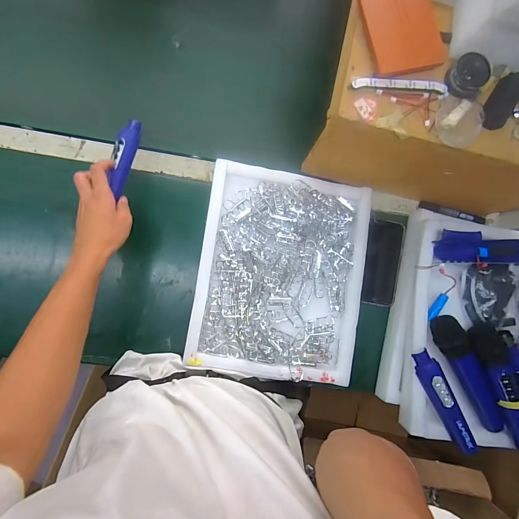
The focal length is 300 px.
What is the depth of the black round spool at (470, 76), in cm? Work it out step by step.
Edges: (482, 55), (453, 96)
True span ≈ 6.2 cm
Span in pixels = √((482 - 453)² + (96 - 55)²) = 50 px
Depth = focal length × true span / span in pixels = 300 × 6.2 / 50 = 37.2 cm
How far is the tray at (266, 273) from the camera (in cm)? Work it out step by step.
Edges: (298, 174), (265, 378)
True span ≈ 36.6 cm
Span in pixels = √((298 - 265)² + (378 - 174)²) = 207 px
Depth = focal length × true span / span in pixels = 300 × 36.6 / 207 = 53.0 cm
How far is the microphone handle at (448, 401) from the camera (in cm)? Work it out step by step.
Edges: (419, 352), (470, 454)
True span ≈ 18.0 cm
Span in pixels = √((470 - 419)² + (454 - 352)²) = 114 px
Depth = focal length × true span / span in pixels = 300 × 18.0 / 114 = 47.4 cm
